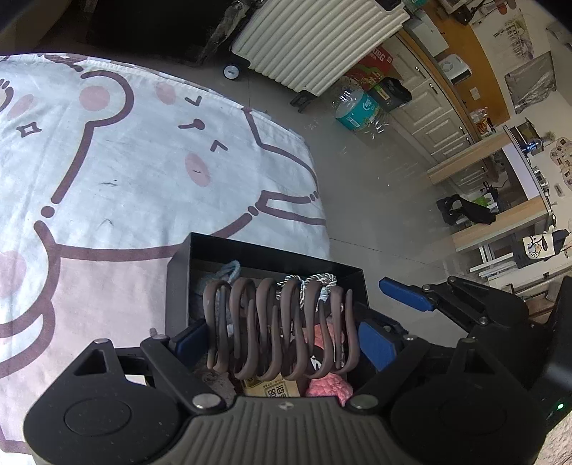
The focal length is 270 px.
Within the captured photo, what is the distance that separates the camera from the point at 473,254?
5.151 ft

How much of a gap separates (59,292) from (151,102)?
0.254 meters

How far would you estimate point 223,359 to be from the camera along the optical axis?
5.04 inches

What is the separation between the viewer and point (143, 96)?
0.262 meters

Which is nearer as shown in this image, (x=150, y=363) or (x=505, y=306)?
(x=150, y=363)

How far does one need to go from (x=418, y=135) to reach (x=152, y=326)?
196.4 cm

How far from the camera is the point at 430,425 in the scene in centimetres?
4.7

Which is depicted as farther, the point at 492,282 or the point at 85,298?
the point at 492,282

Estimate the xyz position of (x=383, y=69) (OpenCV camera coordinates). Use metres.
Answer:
(0.437, -0.858, 0.903)

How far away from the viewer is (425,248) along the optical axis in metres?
1.103

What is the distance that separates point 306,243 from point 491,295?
0.236 m

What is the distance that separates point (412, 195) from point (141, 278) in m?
1.326

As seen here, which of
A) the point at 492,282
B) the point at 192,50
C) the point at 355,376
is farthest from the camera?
the point at 492,282

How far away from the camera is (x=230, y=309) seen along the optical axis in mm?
134

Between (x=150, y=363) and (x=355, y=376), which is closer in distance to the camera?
(x=150, y=363)

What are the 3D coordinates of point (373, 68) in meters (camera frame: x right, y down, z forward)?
(0.386, -0.848, 0.900)

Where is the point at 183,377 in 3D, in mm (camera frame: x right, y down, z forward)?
(-30, 35, 71)

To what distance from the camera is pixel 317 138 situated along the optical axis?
2.707 ft

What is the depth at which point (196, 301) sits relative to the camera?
0.191 m

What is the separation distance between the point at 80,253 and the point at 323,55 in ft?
2.659

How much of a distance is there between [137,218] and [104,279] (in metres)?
0.068

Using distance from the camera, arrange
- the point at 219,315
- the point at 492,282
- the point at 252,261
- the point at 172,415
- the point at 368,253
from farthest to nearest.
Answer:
the point at 492,282 > the point at 368,253 > the point at 252,261 > the point at 219,315 > the point at 172,415

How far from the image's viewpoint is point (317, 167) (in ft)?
2.473
